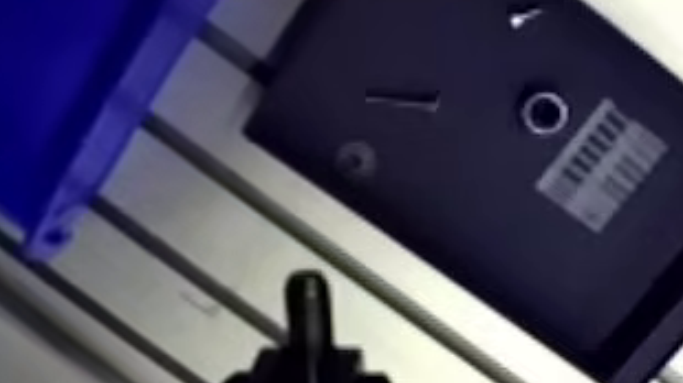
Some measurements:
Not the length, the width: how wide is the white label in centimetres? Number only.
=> 4.9
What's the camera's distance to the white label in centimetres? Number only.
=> 36.5
